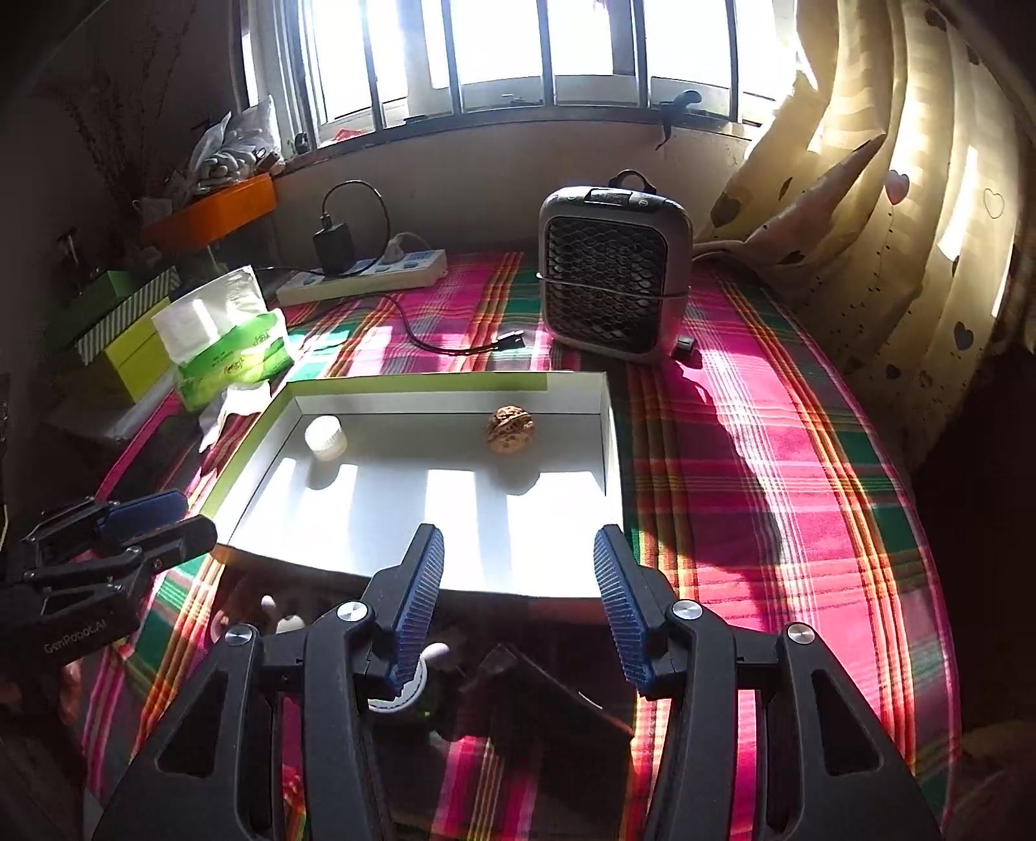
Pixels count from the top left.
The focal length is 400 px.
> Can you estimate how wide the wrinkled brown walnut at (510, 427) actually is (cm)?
About 2.8 cm.
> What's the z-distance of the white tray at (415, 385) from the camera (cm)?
About 26.7 cm.
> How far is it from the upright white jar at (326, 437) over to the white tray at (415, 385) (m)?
About 0.072 m.
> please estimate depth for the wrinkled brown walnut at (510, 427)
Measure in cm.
About 23.5 cm.
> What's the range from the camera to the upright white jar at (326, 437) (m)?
About 0.250 m.
